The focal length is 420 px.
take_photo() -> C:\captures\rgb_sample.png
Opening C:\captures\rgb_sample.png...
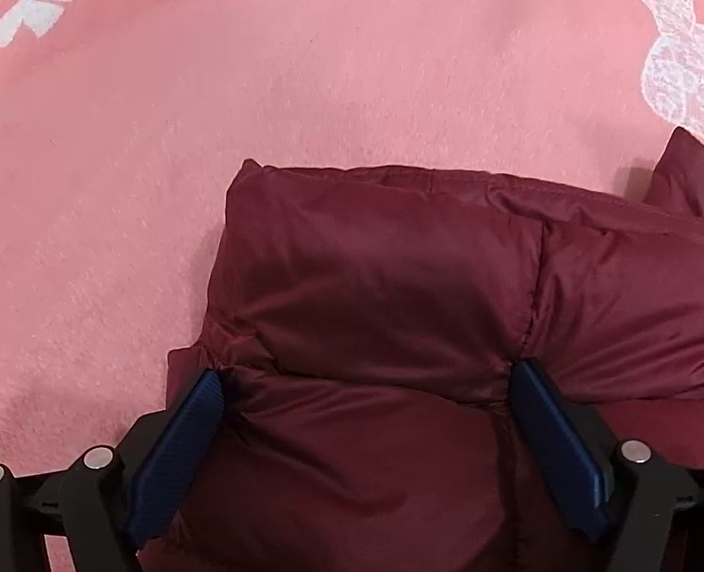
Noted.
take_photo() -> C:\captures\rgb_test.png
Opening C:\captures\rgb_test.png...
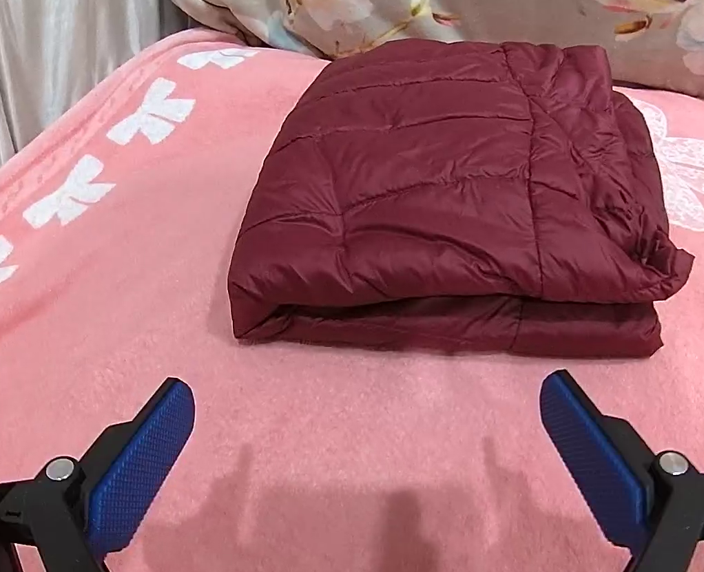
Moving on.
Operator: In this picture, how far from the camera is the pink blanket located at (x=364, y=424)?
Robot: 18.9 cm
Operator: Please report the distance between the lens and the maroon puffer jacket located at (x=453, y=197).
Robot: 19.2 cm
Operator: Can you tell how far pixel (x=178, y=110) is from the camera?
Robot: 47.1 cm
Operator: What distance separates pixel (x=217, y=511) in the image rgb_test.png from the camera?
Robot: 15.9 cm
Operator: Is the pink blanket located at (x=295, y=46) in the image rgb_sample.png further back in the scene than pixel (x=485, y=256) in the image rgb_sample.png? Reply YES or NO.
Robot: YES
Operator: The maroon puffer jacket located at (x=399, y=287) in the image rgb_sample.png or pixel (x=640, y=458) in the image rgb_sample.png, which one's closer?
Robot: pixel (x=640, y=458) in the image rgb_sample.png
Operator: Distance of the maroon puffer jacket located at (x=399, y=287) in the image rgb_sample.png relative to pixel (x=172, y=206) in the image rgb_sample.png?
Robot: 12.6 cm
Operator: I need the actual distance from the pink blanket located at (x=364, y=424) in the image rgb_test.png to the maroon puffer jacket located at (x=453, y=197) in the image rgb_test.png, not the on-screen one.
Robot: 11.3 cm
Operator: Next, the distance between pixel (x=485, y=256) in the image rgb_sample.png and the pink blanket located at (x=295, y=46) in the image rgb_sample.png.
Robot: 19.9 cm
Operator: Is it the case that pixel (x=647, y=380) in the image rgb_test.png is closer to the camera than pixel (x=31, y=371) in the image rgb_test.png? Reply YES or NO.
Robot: YES
